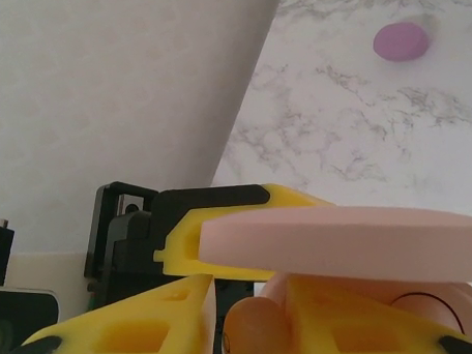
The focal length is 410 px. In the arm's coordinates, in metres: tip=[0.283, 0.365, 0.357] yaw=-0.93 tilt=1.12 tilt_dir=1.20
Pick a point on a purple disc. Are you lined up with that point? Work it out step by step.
Purple disc: at (402, 41)
Going straight down, the gripper lands at: (251, 293)
Error right in the picture ≈ -0.091 m (measured parallel to the ground, though from here the point appears right of the landing spot)
Error up in the picture ≈ 0.279 m
Picture right, in the arm's axes = (cos(yaw), sin(yaw)) = (cos(-0.93), sin(-0.93)) = (0.598, -0.802)
Picture up, in the arm's axes = (-sin(yaw), cos(yaw)) = (0.802, 0.598)
Move = error right × picture right + error up × picture up = -0.091 × (0.598, -0.802) + 0.279 × (0.802, 0.598) = (0.169, 0.240) m
New position = tip + move = (0.283, 0.365) + (0.169, 0.240) = (0.452, 0.605) m
Distance to move = √(0.169² + 0.240²) = 0.294 m
Lined up (within 0.02 m)? 0.294 ≥ 0.02, so no
